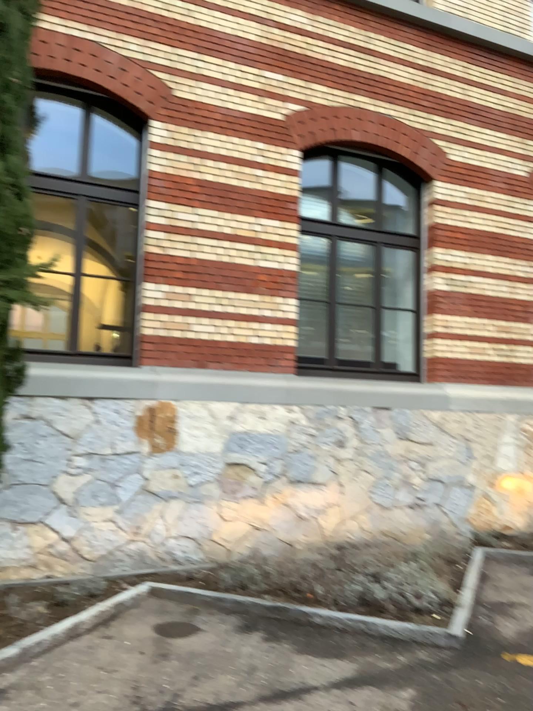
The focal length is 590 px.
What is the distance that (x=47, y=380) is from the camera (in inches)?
196

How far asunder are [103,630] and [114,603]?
378 mm

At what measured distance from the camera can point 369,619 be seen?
3912 mm

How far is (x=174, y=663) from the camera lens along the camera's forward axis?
3348mm

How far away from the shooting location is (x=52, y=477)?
490 cm

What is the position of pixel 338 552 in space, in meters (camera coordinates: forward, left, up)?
(4.71, -0.58, -1.63)

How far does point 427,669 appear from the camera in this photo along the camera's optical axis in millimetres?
3273

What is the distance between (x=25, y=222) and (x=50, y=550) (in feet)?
8.78

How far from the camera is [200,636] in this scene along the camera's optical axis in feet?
12.4

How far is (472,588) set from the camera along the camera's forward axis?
4336 mm

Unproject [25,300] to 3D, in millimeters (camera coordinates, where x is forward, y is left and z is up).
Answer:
(3584, 1454, 289)

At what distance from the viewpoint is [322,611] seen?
3.99m

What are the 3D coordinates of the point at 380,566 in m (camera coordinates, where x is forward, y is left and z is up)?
(4.50, -0.87, -1.66)

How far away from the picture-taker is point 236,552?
4.83 meters
